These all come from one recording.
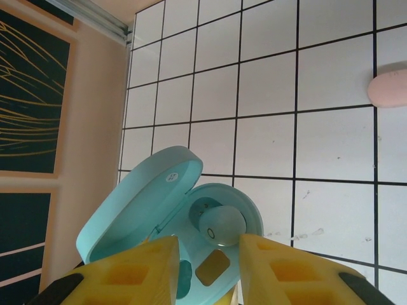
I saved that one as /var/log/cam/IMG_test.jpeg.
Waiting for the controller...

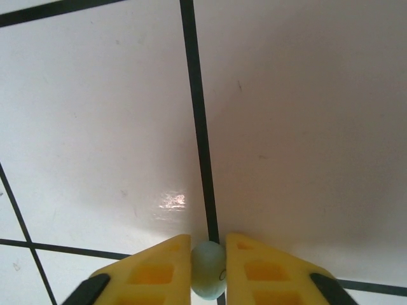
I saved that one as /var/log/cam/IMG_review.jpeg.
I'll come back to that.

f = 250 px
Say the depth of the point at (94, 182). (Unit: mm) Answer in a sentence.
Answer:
The point at (94, 182) lies at roughly 102mm from the camera.
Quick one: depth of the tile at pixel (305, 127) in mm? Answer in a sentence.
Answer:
Along the camera's viewing axis, the tile at pixel (305, 127) is 73mm out.
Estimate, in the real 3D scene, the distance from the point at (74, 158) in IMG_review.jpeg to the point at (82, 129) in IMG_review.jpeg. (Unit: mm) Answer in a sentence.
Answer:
The direct distance between the point at (74, 158) in IMG_review.jpeg and the point at (82, 129) in IMG_review.jpeg works out to 14mm.
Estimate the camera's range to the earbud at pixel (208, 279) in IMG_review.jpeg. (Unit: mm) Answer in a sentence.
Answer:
The estimated depth of the earbud at pixel (208, 279) in IMG_review.jpeg from the camera is 86mm.
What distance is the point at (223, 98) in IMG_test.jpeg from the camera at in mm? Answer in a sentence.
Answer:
The camera sees the point at (223, 98) in IMG_test.jpeg at a depth of 454mm.
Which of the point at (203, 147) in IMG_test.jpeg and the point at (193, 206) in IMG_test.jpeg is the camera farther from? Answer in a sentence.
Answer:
Seen from the camera, of the point at (203, 147) in IMG_test.jpeg and the point at (193, 206) in IMG_test.jpeg the further one is the point at (203, 147) in IMG_test.jpeg.
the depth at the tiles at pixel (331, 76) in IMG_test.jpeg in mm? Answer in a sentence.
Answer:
The depth of the tiles at pixel (331, 76) in IMG_test.jpeg is 354mm.
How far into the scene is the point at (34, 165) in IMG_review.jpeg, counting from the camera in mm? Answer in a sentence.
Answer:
The z-distance from the camera to the point at (34, 165) in IMG_review.jpeg is 109mm.
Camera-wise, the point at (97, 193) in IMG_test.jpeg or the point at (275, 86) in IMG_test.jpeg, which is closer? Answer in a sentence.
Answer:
Out of the point at (97, 193) in IMG_test.jpeg and the point at (275, 86) in IMG_test.jpeg, closest to the camera is the point at (275, 86) in IMG_test.jpeg.
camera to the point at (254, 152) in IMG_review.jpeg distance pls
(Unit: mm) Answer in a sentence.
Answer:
The z-distance from the camera to the point at (254, 152) in IMG_review.jpeg is 79mm.
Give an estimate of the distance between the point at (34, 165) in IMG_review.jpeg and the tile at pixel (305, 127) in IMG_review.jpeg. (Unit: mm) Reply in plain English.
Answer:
Straight-line distance, the point at (34, 165) in IMG_review.jpeg to the tile at pixel (305, 127) in IMG_review.jpeg: 110mm.
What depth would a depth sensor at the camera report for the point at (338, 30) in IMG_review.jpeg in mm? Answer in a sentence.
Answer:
The z-distance from the camera to the point at (338, 30) in IMG_review.jpeg is 63mm.
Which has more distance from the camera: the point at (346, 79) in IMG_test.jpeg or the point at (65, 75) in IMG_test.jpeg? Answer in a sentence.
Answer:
Comparing the point at (65, 75) in IMG_test.jpeg with the point at (346, 79) in IMG_test.jpeg, the object at greater depth is the point at (65, 75) in IMG_test.jpeg.
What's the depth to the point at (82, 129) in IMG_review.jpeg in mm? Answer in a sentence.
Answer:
The image puts the point at (82, 129) in IMG_review.jpeg at a depth of 95mm.
